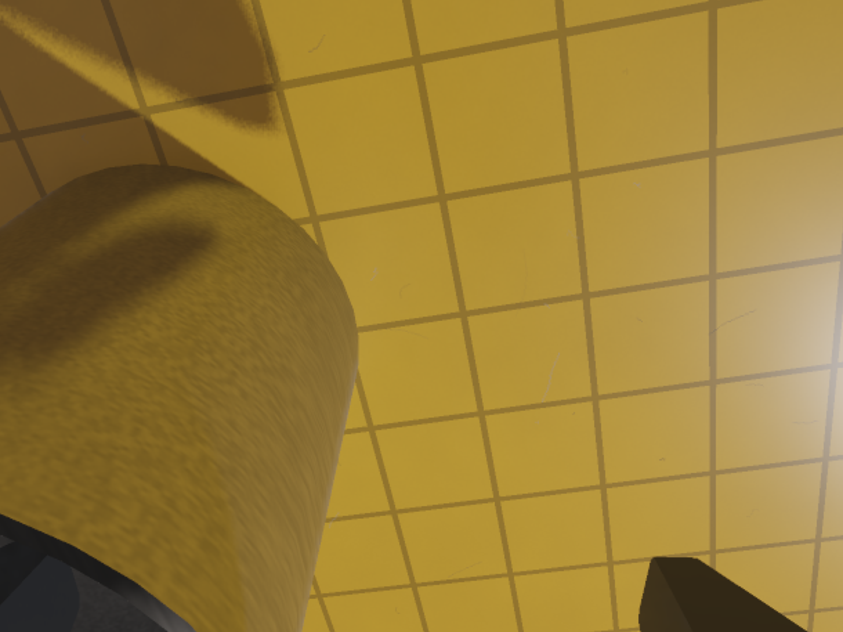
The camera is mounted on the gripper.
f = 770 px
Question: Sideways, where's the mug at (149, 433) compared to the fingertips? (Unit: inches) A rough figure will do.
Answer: 1 to the left

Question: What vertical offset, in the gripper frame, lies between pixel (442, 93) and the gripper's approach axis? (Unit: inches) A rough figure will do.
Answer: 2 up

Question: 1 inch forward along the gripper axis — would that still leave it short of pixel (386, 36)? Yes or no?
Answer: yes

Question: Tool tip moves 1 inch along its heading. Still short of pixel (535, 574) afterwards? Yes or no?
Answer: yes

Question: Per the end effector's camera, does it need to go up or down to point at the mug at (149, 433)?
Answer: up

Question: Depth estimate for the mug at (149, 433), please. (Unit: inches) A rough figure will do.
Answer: 4

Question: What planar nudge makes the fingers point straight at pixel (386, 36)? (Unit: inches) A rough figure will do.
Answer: 0 to the right / 3 up

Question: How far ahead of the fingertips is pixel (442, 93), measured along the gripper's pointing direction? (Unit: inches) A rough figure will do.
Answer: 3

